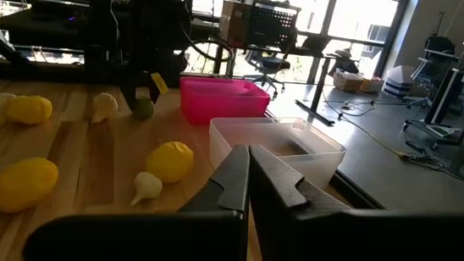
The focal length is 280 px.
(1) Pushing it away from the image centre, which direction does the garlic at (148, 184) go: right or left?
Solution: left
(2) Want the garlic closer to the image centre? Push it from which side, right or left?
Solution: left
